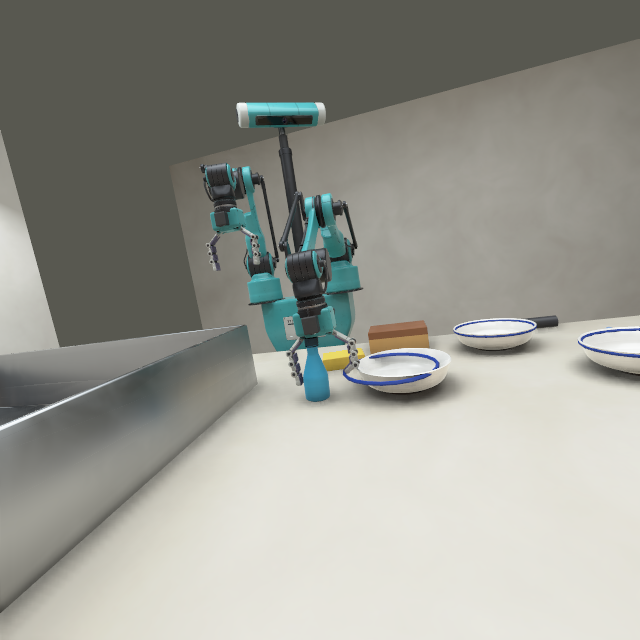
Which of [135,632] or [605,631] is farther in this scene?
[135,632]

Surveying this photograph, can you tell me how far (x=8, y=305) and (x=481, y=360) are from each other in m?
2.06

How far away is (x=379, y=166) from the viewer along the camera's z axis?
8.589 feet

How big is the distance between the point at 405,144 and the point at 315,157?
72.8 centimetres

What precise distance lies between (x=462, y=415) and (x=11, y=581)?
1.983 feet

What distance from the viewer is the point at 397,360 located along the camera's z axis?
0.81m

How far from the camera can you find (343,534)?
13.49 inches

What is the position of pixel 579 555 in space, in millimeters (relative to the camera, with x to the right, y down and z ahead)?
(225, 204, 281)

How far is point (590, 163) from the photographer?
7.584 ft

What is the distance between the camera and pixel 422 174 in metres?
2.56

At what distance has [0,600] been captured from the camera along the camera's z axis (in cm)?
31.4

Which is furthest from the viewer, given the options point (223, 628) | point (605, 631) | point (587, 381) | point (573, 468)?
point (587, 381)

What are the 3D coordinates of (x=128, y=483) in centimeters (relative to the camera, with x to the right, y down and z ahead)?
(-27.5, 23.5, 46.7)

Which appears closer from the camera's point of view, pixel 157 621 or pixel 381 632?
pixel 381 632

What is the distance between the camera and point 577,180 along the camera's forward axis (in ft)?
7.70

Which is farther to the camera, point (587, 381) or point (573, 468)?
point (587, 381)

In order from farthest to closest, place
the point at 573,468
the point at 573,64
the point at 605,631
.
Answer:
the point at 573,64
the point at 573,468
the point at 605,631

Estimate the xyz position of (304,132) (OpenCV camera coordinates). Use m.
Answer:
(-0.129, -1.559, 2.699)

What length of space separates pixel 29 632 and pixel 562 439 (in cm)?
62.2

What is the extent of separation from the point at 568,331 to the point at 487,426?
645 millimetres

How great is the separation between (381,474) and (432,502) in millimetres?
78

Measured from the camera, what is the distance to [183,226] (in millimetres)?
3083

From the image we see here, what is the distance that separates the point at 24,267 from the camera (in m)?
1.65
